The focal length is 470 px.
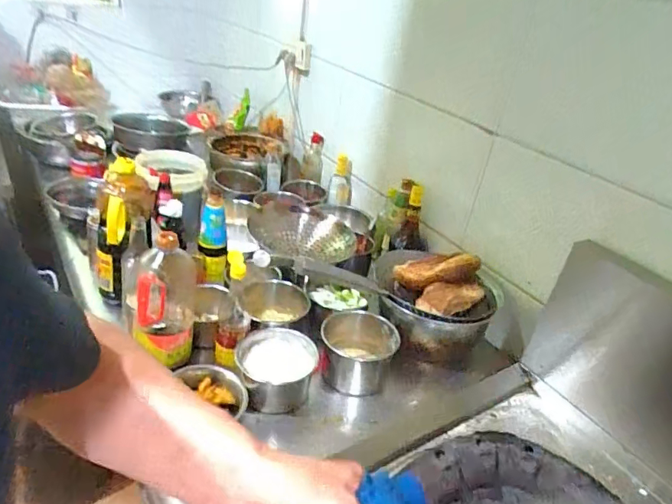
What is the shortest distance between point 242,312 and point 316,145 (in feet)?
2.216

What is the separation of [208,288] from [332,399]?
372 mm

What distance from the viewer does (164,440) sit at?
1.165 feet

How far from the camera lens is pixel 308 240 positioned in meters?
1.180

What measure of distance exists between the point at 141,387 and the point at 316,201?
1.121 metres

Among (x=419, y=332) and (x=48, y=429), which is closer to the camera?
(x=48, y=429)

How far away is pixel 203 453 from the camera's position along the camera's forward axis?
0.341 meters

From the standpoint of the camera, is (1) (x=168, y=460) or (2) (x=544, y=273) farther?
(2) (x=544, y=273)

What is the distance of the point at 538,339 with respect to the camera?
3.285 feet

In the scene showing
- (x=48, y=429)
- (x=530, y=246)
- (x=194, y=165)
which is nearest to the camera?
(x=48, y=429)

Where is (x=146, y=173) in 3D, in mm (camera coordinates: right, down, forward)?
(-503, -208, 1256)

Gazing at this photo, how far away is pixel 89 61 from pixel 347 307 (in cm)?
166.9

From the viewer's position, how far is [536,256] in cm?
114.5

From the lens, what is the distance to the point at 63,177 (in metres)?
1.457

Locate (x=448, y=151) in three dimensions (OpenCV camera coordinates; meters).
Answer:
(0.283, -0.253, 1.186)

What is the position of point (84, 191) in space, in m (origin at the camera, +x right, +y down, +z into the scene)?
(-0.738, -0.179, 1.387)

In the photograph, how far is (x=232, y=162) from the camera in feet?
4.971

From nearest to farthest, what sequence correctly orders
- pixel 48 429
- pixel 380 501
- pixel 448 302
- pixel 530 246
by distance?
pixel 380 501
pixel 48 429
pixel 448 302
pixel 530 246

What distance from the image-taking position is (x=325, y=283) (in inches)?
43.72

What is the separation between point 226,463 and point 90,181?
1276 millimetres

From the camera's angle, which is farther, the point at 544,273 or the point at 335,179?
the point at 335,179

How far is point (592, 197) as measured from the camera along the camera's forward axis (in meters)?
1.041

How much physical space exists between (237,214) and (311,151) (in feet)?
0.998
